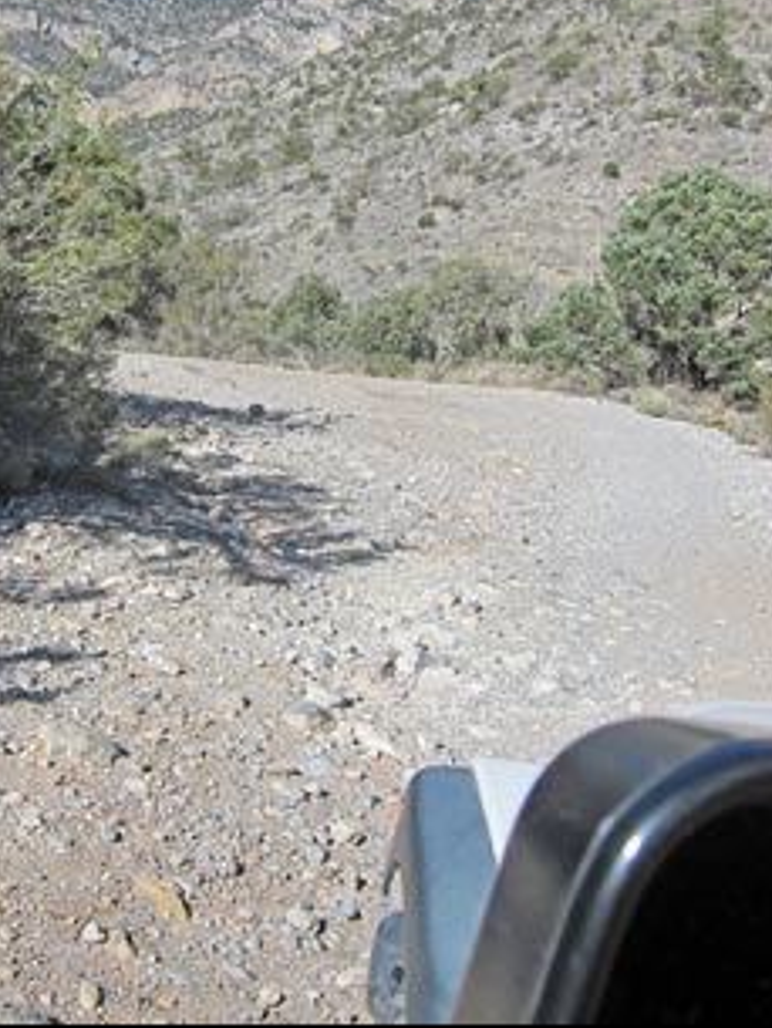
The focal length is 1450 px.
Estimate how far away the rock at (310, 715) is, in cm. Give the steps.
Edges: (284, 712), (332, 721)
Actual span ≈ 20.2 cm
Apparent span = √((332 - 284)² + (721 - 712)²) = 49 px
Distance = focal length · actual span / apparent span = 1450 · 20.2 / 49 = 597.8 cm
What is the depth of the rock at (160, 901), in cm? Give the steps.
Edges: (141, 875), (185, 922)
Actual span ≈ 17.4 cm
Apparent span = √((185 - 141)² + (922 - 875)²) = 64 px
Distance = focal length · actual span / apparent span = 1450 · 17.4 / 64 = 394.2 cm
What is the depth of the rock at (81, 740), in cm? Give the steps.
Edges: (36, 739), (124, 747)
Actual span ≈ 31.1 cm
Apparent span = √((124 - 36)² + (747 - 739)²) = 88 px
Distance = focal length · actual span / apparent span = 1450 · 31.1 / 88 = 512.4 cm
